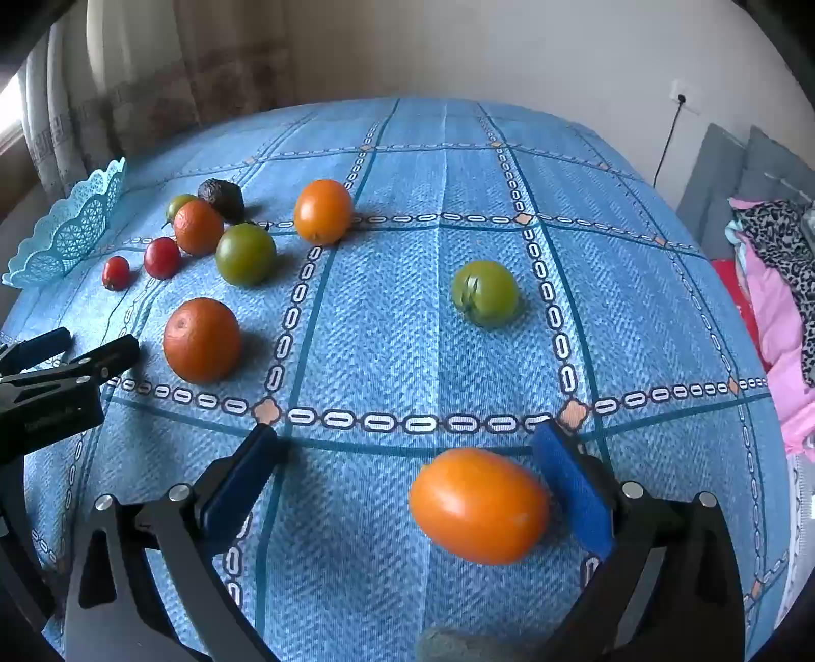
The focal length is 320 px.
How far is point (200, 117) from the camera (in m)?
0.49
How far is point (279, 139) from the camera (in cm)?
29.9
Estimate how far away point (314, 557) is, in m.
0.09
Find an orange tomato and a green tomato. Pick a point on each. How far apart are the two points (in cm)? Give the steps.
Orange tomato: at (479, 505), depth ≈ 7.4 cm
Green tomato: at (484, 293), depth ≈ 12.4 cm
Gap across the image ≈ 6.4 cm
Depth gap = 12.4 - 7.4 = 5.0 cm
Distance = √(gap across the image² + depth gap²) = √(6.4² + 5.0²) = 8.1 cm
